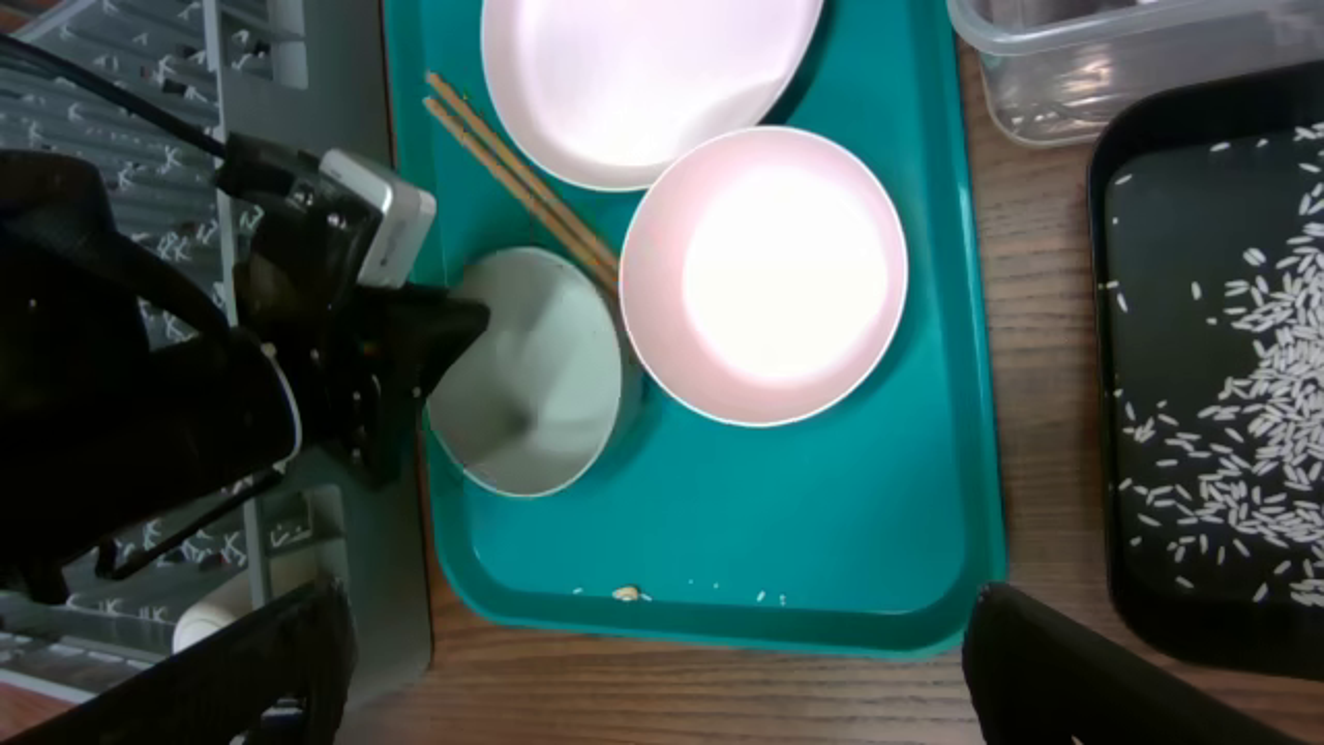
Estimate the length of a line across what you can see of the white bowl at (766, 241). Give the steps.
Real size: about 12.3 cm
Opposite edges: (764, 129), (764, 425)
Size in the image = 425 - 129 = 296 px
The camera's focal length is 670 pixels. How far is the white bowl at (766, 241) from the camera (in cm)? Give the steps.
Distance from the camera = focal length * real size / size in the image = 670 * 12.3 / 296 = 27.8 cm
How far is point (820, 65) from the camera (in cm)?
30.2
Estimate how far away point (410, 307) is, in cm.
29.6
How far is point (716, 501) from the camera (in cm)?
33.1
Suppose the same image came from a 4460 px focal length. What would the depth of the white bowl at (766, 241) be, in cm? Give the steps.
Distance from the camera = focal length * real size / size in the image = 4460 * 12.3 / 296 = 185.3 cm
